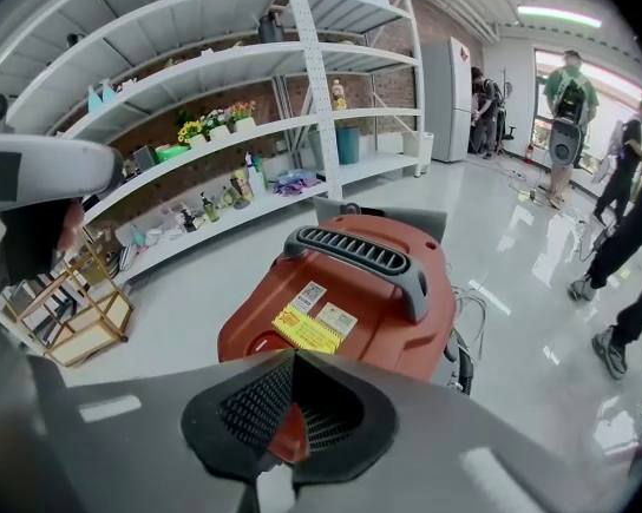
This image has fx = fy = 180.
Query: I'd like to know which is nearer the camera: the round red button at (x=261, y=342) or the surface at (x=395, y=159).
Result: The round red button at (x=261, y=342) is nearer.
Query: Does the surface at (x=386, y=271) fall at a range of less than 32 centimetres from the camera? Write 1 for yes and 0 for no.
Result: 1
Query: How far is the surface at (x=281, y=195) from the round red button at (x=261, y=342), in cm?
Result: They're about 106.0 centimetres apart.
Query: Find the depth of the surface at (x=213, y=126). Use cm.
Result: Depth: 79.1 centimetres.
